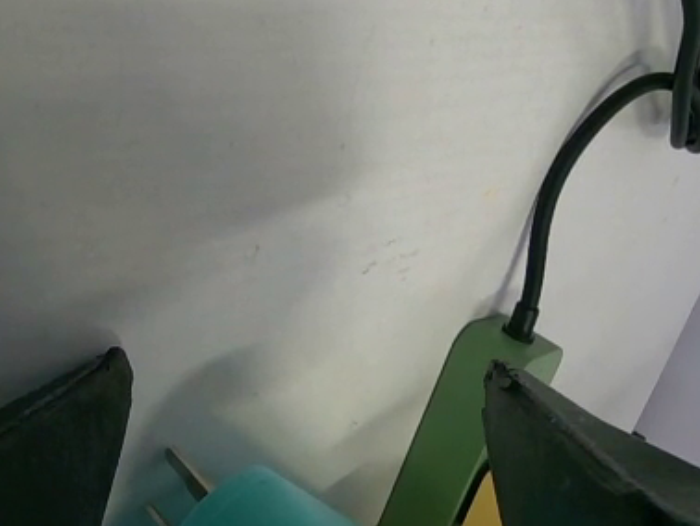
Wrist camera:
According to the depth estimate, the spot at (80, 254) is 0.130 metres from the camera.
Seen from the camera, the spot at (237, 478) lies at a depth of 0.168 metres.
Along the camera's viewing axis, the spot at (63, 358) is 0.137 metres out.
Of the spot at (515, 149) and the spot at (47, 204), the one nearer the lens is the spot at (47, 204).
